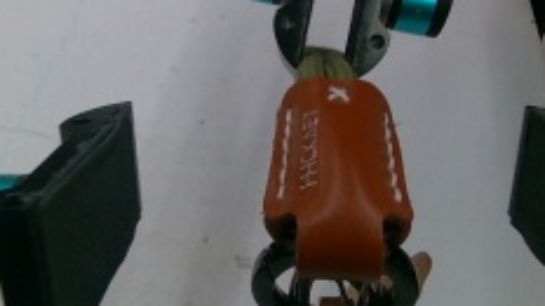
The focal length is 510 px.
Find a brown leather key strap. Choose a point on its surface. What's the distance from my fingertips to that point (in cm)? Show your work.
Where the fingertips would meet: pixel (318, 142), depth ≈ 11.4 cm
Brown leather key strap: pixel (339, 208), depth ≈ 7.8 cm
Ahead = object depth - fingertip depth = 7.8 - 11.4 = -3.6 cm
Right of the fingertips ≈ 0.0 cm
Down from the fingertips ≈ 0.8 cm
Total distance = √(ahead² + right² + down²) = √((-3.6)² + 0.0² + 0.8²) = 3.7 cm
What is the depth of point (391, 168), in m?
0.085
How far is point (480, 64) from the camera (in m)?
0.313
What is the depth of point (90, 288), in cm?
7.9
